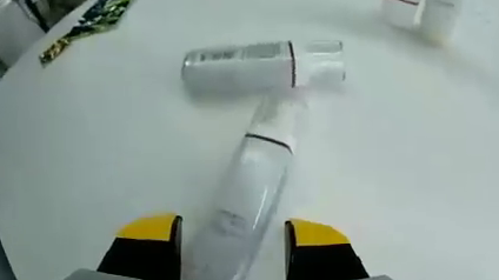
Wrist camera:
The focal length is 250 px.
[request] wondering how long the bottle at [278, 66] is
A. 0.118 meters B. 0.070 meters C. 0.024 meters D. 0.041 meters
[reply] A. 0.118 meters
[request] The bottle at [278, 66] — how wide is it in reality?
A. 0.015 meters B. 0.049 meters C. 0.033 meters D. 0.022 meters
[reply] C. 0.033 meters
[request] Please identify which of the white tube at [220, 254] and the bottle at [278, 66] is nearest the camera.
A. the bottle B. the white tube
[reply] B. the white tube
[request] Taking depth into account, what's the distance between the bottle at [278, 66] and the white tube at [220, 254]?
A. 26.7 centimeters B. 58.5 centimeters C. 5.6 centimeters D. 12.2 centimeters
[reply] D. 12.2 centimeters
